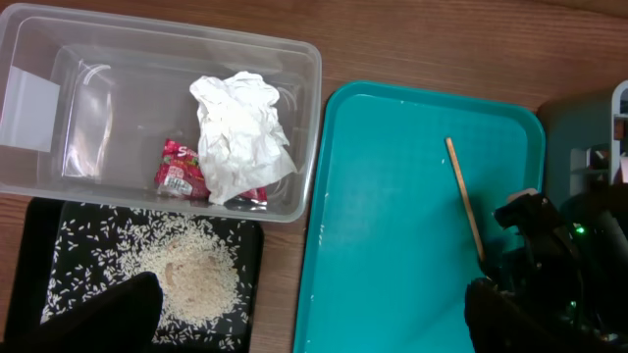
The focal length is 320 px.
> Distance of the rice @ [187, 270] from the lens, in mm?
~400 mm.
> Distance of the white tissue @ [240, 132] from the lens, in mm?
~374 mm.
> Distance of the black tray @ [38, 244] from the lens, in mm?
~384 mm.
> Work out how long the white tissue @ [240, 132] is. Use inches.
~5.5 in.
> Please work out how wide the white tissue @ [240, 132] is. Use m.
~0.098 m.
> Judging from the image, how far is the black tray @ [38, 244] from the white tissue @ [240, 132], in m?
~0.284 m.
